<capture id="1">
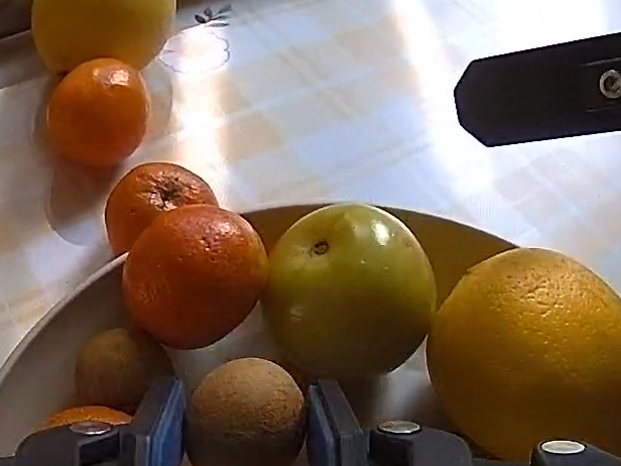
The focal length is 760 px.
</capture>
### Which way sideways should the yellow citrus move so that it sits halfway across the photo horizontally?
Left.

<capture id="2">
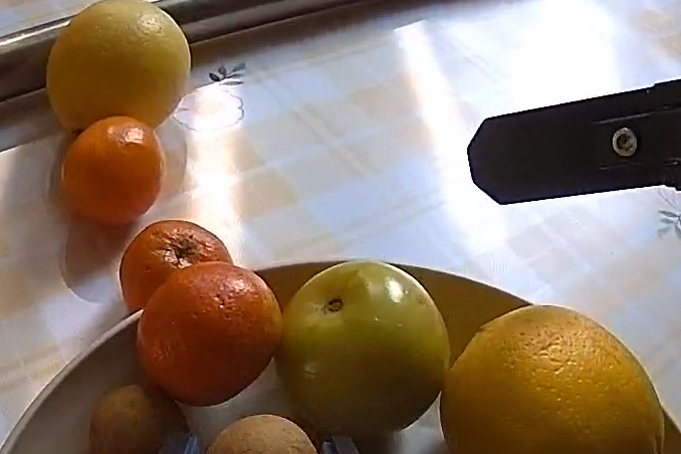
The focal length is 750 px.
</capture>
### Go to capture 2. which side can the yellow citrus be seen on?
Right.

